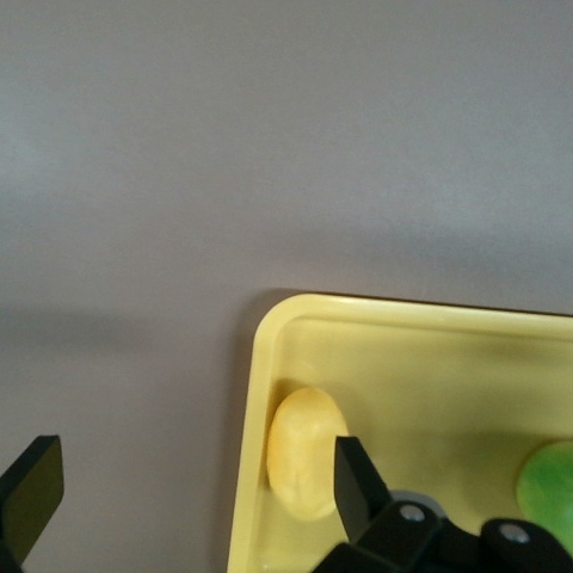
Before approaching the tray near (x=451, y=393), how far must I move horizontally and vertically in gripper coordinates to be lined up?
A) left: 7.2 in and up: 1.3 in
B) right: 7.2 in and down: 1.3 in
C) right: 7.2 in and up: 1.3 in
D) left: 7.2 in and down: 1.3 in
B
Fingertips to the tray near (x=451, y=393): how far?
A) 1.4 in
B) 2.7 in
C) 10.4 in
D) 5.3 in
C
